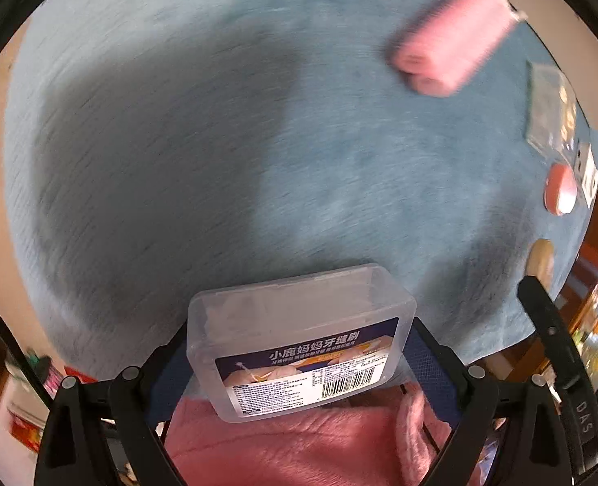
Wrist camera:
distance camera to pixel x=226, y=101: 7 cm
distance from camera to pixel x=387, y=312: 8 cm
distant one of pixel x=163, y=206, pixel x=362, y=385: pixel x=362, y=385
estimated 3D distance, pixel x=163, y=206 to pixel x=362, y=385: 11 cm
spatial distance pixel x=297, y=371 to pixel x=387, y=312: 4 cm
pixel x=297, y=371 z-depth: 8 cm
